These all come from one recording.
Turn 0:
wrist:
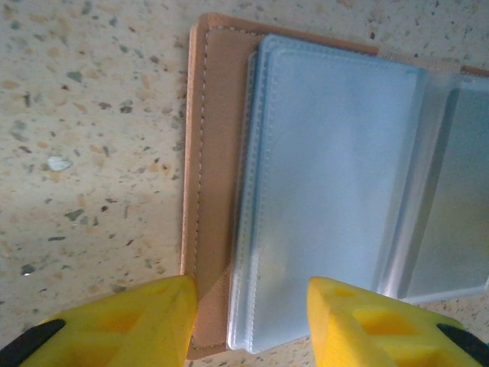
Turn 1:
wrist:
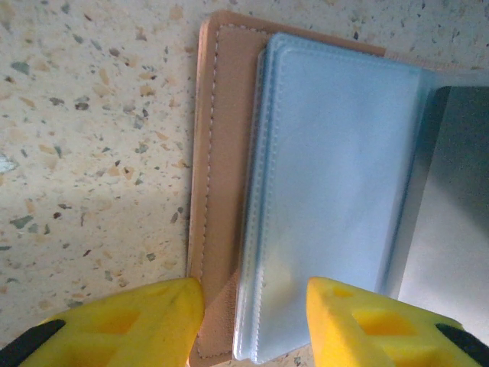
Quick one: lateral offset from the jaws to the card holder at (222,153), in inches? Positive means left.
0.3

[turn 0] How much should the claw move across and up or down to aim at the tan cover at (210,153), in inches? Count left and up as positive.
(0.4, 1.7)

